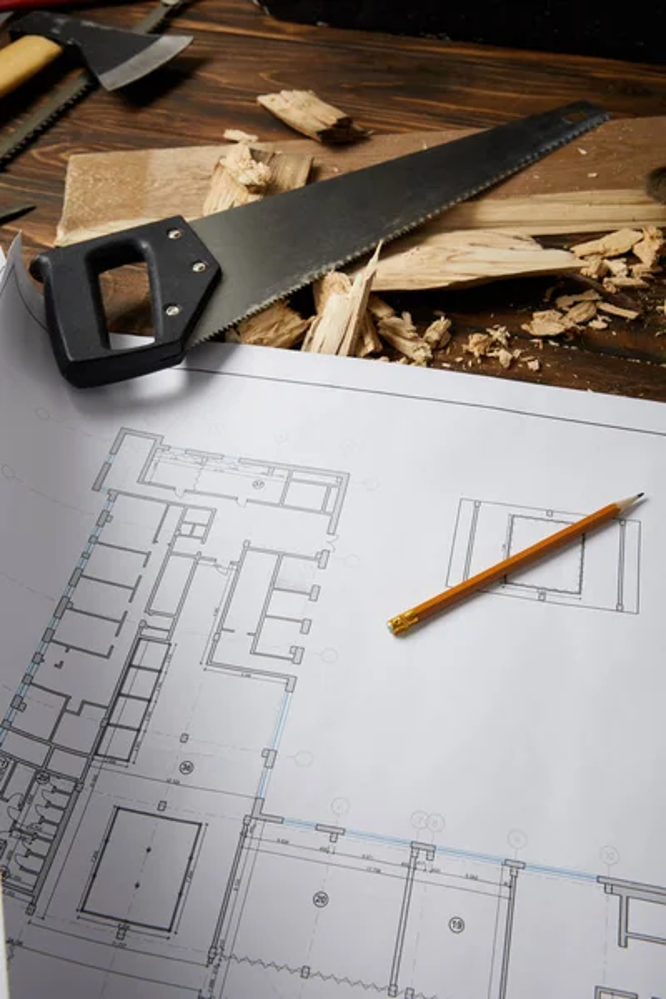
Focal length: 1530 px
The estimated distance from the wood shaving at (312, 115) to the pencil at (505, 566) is 48.7 centimeters.
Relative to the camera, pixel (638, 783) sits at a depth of 93.4 centimeters.
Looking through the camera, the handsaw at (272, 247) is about 115.4 centimeters away.
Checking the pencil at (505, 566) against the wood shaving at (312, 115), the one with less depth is the pencil.
